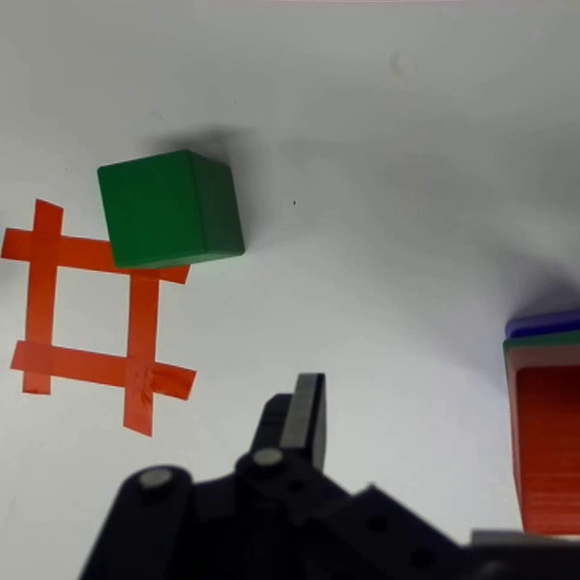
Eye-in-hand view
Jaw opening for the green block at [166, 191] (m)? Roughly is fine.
0.07 meters.
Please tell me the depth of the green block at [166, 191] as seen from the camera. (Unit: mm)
290 millimeters.
